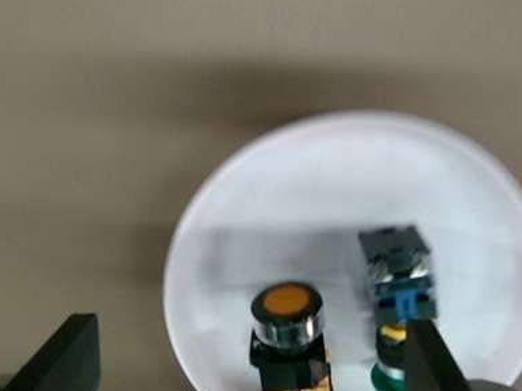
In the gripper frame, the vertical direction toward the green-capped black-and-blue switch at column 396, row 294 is down.
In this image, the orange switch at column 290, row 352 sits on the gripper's right.
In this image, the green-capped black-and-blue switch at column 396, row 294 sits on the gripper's right.
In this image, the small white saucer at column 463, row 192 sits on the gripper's right.
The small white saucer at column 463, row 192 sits 26.5 centimetres from the camera.
